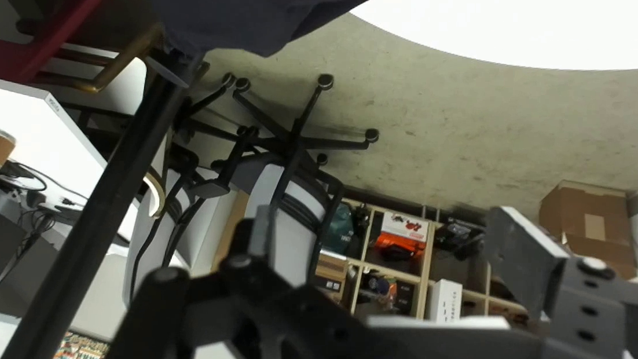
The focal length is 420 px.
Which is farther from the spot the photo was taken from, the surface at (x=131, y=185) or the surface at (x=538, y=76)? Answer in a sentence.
Of the surface at (x=131, y=185) and the surface at (x=538, y=76), the more remote from the camera is the surface at (x=538, y=76).
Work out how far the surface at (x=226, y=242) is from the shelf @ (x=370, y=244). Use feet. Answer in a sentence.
The distance of the surface at (x=226, y=242) from the shelf @ (x=370, y=244) is about 3 feet.
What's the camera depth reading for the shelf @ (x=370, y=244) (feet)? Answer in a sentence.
The camera sees the shelf @ (x=370, y=244) at a depth of 10 feet.
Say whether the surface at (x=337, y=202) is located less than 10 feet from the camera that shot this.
Yes
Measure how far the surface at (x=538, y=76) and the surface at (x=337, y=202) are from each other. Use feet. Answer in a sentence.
The distance of the surface at (x=538, y=76) from the surface at (x=337, y=202) is about 3 feet.
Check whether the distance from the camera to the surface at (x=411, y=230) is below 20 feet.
Yes
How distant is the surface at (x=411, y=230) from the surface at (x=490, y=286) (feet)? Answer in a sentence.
Measured point to point, the surface at (x=490, y=286) and the surface at (x=411, y=230) are 2 feet apart.
